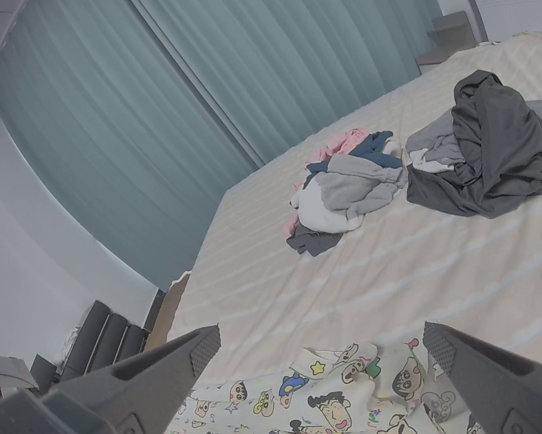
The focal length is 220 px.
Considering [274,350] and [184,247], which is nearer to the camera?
[274,350]

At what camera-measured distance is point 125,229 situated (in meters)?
1.804

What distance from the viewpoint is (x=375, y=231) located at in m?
0.401

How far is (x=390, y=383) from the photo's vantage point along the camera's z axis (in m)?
0.200

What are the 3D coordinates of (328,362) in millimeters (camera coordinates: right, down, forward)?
(79, 219, 280)

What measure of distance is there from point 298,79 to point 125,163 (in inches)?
53.90

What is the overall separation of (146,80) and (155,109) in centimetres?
20.2

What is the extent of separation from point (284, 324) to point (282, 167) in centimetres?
83.8

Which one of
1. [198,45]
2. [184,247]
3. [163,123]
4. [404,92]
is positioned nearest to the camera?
[404,92]

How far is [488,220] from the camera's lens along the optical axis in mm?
241

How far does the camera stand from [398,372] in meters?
0.203

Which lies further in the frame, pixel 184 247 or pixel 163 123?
pixel 184 247

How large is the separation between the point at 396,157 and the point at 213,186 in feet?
4.507

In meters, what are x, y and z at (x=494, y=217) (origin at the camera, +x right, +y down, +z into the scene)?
(0.355, -0.001, 0.233)

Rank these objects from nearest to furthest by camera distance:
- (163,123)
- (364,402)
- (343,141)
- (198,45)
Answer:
(364,402), (343,141), (198,45), (163,123)

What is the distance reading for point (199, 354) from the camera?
0.079m

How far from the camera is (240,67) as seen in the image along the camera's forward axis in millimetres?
1177

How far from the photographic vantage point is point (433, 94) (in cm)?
64.6

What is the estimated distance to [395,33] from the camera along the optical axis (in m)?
1.002

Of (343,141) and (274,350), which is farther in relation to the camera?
(343,141)

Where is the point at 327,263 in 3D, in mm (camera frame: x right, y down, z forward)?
(114, 96, 429)

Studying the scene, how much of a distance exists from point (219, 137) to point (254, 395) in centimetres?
143.1

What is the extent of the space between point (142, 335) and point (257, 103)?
209.5cm
